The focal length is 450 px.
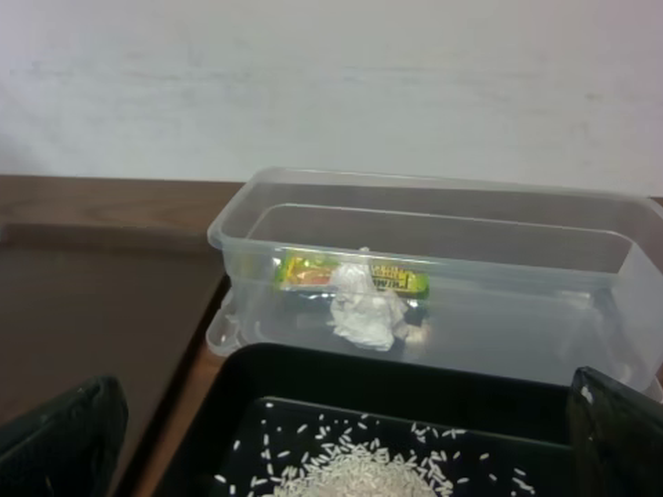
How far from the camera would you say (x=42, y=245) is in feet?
1.523

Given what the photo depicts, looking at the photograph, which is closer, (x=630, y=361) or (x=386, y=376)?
(x=386, y=376)

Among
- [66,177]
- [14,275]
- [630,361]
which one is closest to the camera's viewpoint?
[630,361]

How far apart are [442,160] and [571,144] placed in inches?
6.26

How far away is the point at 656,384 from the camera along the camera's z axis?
0.966ft

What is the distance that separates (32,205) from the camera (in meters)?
0.556

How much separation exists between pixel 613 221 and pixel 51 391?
1.409 feet

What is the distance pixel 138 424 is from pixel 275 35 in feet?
1.418

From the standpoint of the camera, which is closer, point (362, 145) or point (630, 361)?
point (630, 361)

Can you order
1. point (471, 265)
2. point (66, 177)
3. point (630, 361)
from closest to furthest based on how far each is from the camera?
point (471, 265)
point (630, 361)
point (66, 177)

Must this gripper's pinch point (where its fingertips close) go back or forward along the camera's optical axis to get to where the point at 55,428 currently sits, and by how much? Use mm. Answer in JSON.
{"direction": "back", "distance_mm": 21}

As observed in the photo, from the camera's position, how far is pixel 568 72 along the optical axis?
512mm

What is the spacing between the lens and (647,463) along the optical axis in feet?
0.234

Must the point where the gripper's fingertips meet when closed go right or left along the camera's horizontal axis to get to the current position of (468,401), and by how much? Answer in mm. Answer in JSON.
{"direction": "right", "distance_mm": 81}

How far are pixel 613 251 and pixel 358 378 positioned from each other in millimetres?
237

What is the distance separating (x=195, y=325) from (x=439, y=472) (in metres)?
0.209

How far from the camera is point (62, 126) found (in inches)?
23.44

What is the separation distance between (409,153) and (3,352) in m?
0.467

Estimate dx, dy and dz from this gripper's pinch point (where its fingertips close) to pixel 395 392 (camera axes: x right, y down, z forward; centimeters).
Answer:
(3.9, 5.5, 18.1)

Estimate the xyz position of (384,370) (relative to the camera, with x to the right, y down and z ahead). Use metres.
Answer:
(0.032, 0.074, 0.272)

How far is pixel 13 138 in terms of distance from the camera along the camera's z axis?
61.1 cm

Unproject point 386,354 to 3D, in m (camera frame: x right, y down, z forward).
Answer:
(0.038, 0.074, 0.313)

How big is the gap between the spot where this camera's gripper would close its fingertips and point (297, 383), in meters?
0.202

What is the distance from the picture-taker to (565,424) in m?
0.259

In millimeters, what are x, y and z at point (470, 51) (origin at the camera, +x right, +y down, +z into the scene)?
(159, -226, 508)

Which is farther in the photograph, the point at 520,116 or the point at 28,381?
the point at 520,116

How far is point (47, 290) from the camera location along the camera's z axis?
0.399 metres
